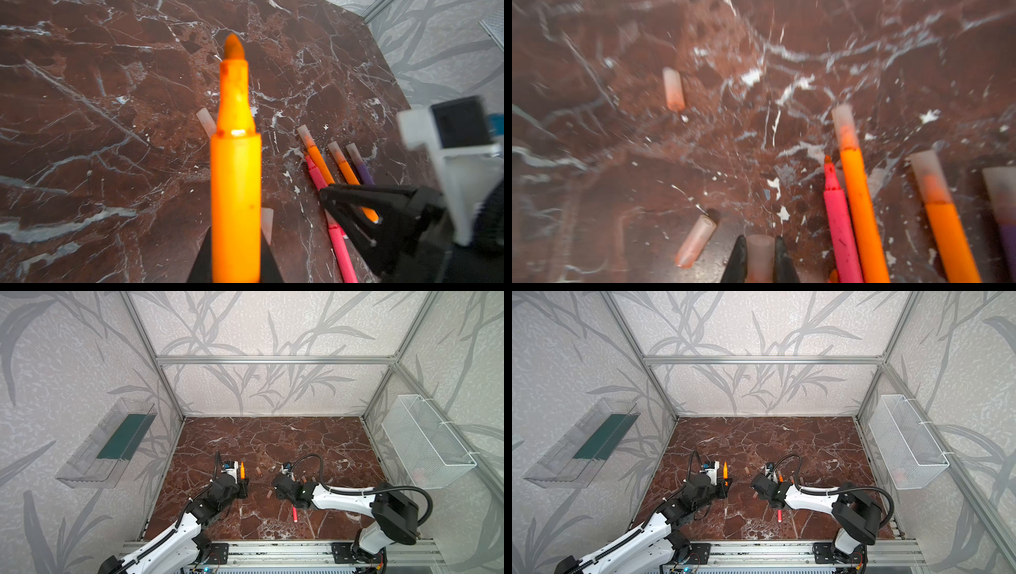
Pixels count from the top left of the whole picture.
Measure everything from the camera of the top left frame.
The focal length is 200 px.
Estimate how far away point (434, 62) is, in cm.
59.6
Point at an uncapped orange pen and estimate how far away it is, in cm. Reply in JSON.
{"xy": [235, 168], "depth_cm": 5.8}
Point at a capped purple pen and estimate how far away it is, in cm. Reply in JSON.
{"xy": [360, 167], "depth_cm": 35.4}
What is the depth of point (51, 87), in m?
0.20
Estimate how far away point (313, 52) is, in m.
0.46
